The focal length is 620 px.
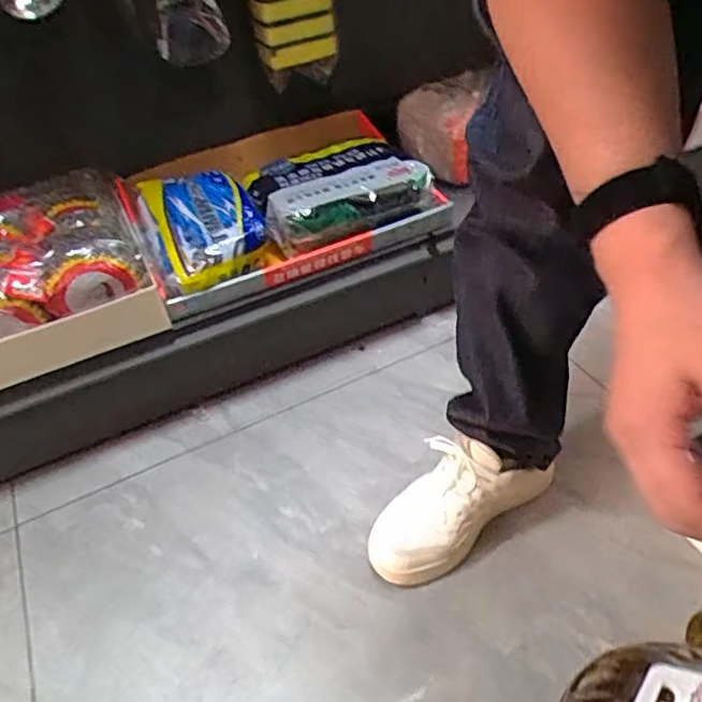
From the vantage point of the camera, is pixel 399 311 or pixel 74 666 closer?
pixel 74 666

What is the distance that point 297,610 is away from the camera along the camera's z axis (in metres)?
0.670

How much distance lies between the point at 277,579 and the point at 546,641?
293mm

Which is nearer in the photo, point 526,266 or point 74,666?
point 526,266

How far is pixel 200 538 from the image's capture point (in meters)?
0.739

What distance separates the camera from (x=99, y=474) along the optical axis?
0.819 metres

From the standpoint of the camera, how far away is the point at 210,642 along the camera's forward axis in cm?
64.8

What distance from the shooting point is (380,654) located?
2.064 feet

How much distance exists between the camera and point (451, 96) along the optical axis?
1005 mm

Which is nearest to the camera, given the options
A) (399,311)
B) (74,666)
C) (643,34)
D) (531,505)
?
(643,34)

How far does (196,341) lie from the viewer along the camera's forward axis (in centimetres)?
81.2

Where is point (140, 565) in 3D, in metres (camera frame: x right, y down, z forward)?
(-0.247, 0.251, 0.724)

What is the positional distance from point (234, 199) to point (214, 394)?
27.9 cm

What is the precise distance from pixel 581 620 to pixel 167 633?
17.01 inches

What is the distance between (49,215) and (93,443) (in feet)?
1.008

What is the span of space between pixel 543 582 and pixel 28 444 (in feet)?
2.092

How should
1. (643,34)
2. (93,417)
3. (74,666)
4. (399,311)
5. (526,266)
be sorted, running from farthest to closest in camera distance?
1. (399,311)
2. (93,417)
3. (74,666)
4. (526,266)
5. (643,34)

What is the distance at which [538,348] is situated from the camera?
1.874 ft

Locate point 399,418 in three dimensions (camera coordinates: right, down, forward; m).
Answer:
(0.068, 0.093, 0.854)

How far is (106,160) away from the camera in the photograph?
3.032 ft

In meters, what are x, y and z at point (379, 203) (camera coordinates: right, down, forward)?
(0.039, -0.202, 0.843)

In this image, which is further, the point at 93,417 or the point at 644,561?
the point at 93,417

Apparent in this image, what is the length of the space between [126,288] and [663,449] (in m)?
0.638
